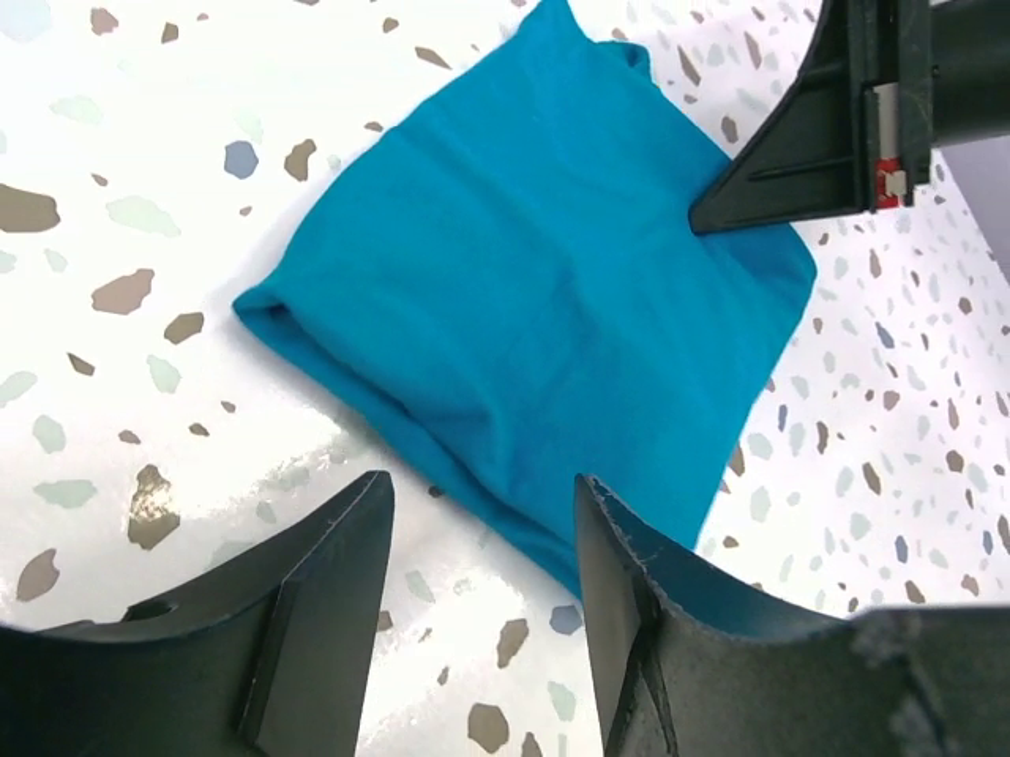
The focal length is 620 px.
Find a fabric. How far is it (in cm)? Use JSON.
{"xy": [499, 284], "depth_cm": 24.6}
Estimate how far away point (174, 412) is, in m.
0.198
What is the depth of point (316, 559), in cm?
9.1
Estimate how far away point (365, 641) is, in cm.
11.8
